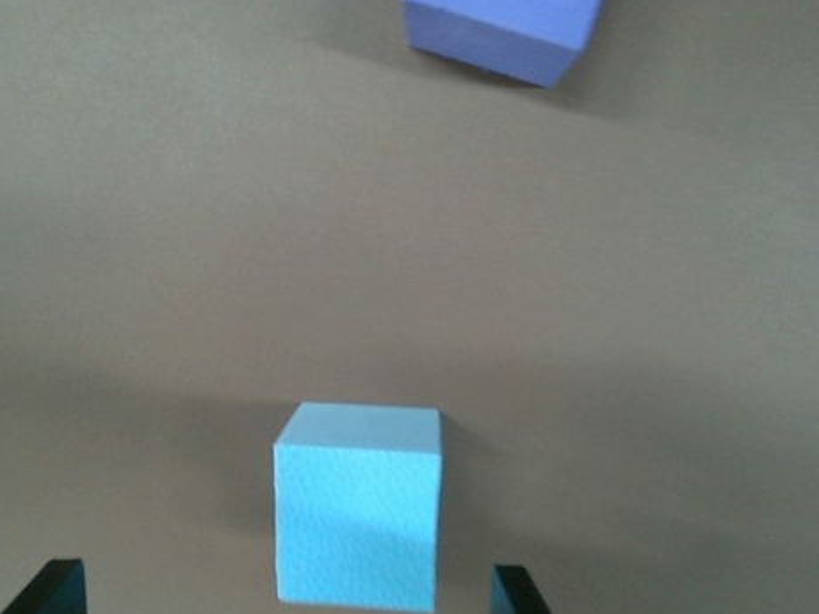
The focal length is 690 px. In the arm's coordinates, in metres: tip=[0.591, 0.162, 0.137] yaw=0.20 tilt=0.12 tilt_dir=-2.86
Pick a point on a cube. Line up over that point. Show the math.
Cube: at (360, 502)
Going straight down, the gripper lands at: (333, 472)
Offset right in the picture ≈ 0.010 m
Offset up in the picture ≈ -0.011 m
Picture right, in the arm's axes = (cos(yaw), sin(yaw)) = (cos(0.20), sin(0.20)) = (0.980, 0.199)
Picture up, in the arm's axes = (-sin(yaw), cos(yaw)) = (-0.199, 0.980)
Move = offset right * picture right + offset up * picture up = 0.010 * (0.980, 0.199) + (-0.011) * (-0.199, 0.980) = (0.012, -0.009) m
Target = tip + move = (0.591, 0.162) + (0.012, -0.009) = (0.603, 0.153) m
Distance to move = sqrt(0.012^2 + (-0.009)^2) = 0.015 m
Already lined up (within 0.02 m)? 0.015 < 0.02, so yes
